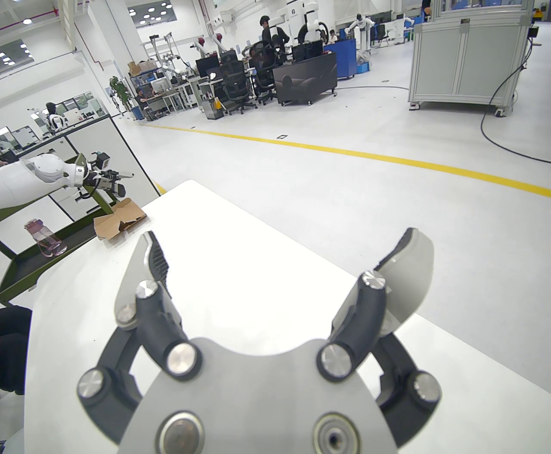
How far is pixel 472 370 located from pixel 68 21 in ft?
18.94

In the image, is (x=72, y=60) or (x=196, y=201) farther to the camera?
(x=72, y=60)

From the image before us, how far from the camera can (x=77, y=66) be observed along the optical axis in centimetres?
337.2

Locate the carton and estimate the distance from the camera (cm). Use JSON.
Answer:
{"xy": [119, 218], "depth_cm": 63.8}

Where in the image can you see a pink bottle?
[45, 237]

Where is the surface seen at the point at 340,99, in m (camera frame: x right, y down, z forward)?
(1.105, -1.861, 3.265)

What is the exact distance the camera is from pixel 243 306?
1.185ft

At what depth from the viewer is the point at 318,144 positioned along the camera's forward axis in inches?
86.96

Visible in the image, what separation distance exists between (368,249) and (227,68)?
3.13m

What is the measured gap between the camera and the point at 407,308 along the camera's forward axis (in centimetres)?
7.4

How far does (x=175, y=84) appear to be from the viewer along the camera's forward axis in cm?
354.0

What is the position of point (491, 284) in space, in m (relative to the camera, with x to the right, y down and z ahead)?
(0.946, 0.304, 0.802)

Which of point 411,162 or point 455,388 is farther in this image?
point 411,162

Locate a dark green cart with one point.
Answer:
(26,266)

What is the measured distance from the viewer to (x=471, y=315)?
2.436 ft

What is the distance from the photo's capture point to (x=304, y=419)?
1.83 inches

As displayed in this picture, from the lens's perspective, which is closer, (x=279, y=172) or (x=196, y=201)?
(x=196, y=201)

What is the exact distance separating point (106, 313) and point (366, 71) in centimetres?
546.4

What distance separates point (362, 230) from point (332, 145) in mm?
1207

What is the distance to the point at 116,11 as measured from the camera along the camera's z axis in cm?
309.7
